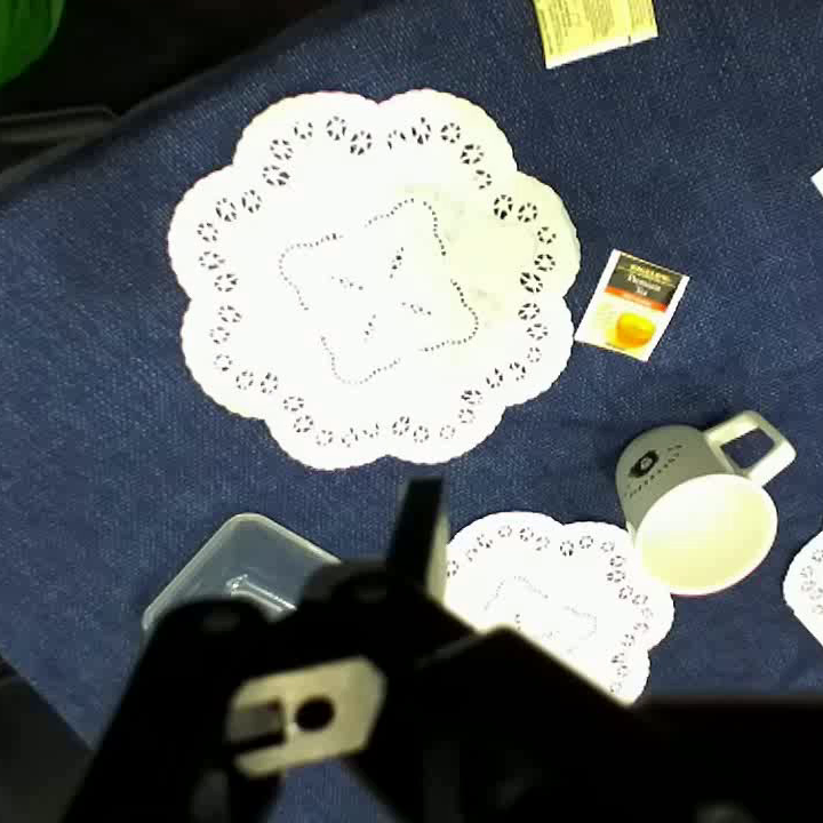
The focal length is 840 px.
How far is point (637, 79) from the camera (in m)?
0.486
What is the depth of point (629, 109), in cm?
49.3
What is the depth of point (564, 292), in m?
0.542
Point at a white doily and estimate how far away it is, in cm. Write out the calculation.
Pixel: (375, 253)
Edge pixels: (184, 289), (579, 265)
Size in pixels = √((579 − 184)² + (289 − 265)²) = 396 px
Physical size ≈ 24.3 cm
Depth = focal length × physical size ÷ size in pixels = 840 × 24.3 ÷ 396 = 51.5 cm
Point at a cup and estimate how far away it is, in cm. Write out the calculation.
Pixel: (701, 512)
Edge pixels: (698, 430), (727, 586)
Size in pixels = √((727 − 698)² + (586 − 430)²) = 159 px
Physical size ≈ 10.8 cm
Depth = focal length × physical size ÷ size in pixels = 840 × 10.8 ÷ 159 = 57.1 cm
